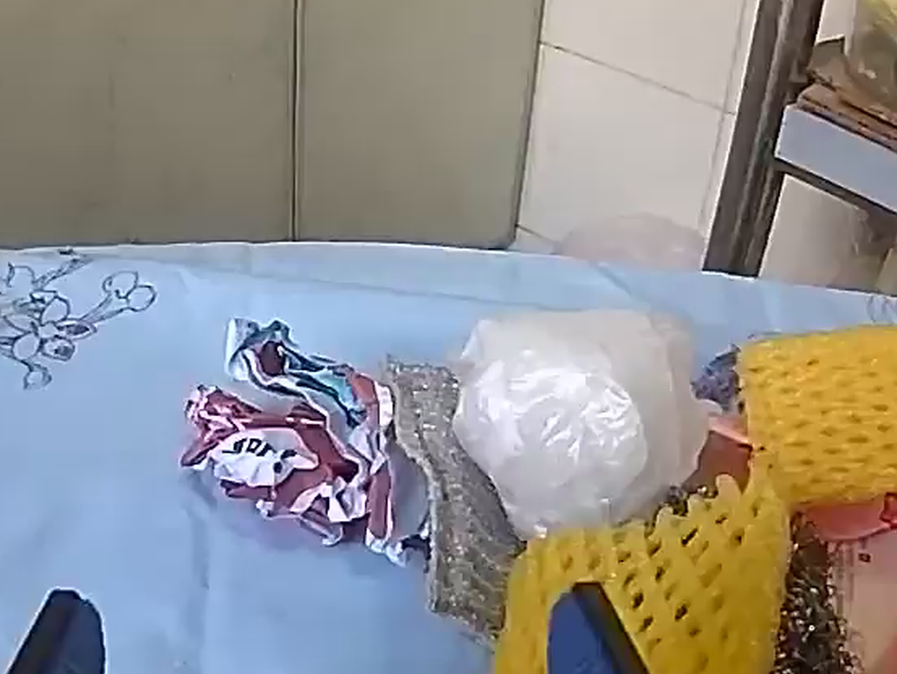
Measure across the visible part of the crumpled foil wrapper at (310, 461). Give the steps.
True size ≈ 4.4 cm
Endpoints: (277, 518), (364, 372)
Size in pixels = √((364 − 277)² + (518 − 372)²) = 170 px
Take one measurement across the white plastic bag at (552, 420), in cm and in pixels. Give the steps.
True size ≈ 5.6 cm
Endpoints: (456, 438), (695, 394)
Size in pixels = √((695 − 456)² + (438 − 394)²) = 243 px
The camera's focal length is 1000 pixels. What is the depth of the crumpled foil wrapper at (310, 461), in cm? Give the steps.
Distance = focal length × true size / size in pixels = 1000 × 4.4 / 170 = 25.9 cm
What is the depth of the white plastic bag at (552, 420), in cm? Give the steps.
Distance = focal length × true size / size in pixels = 1000 × 5.6 / 243 = 23.0 cm
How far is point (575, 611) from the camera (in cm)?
11.2
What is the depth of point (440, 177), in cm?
112.7
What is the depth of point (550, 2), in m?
1.100
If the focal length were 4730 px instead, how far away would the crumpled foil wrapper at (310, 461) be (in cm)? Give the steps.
Distance = focal length × true size / size in pixels = 4730 × 4.4 / 170 = 122.4 cm
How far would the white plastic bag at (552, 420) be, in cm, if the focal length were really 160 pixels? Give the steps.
Distance = focal length × true size / size in pixels = 160 × 5.6 / 243 = 3.7 cm
